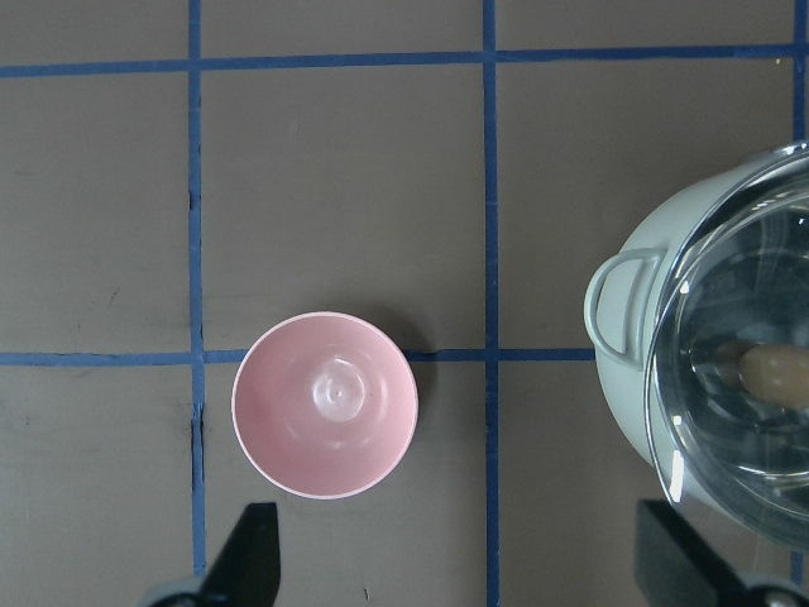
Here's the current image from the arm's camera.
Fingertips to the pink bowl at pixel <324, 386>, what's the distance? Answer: 0.317 metres.
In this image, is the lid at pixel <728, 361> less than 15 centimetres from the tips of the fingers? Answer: No.
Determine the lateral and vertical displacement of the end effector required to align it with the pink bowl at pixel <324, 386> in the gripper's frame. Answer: Left: 0.080 metres / down: 0.040 metres.
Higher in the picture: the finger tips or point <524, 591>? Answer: The finger tips.
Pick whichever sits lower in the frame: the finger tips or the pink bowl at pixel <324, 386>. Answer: The finger tips.
